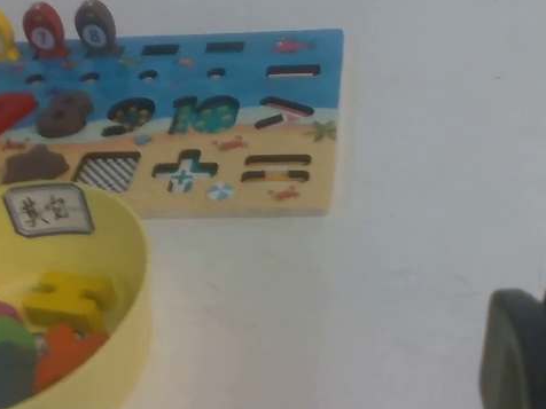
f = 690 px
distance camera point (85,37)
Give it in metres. around 0.432m
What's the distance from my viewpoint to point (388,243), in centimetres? around 30.3cm
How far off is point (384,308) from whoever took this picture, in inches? around 10.9in
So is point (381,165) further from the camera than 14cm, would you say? yes
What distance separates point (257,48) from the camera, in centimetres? around 43.0cm
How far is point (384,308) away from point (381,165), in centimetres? around 9.0cm
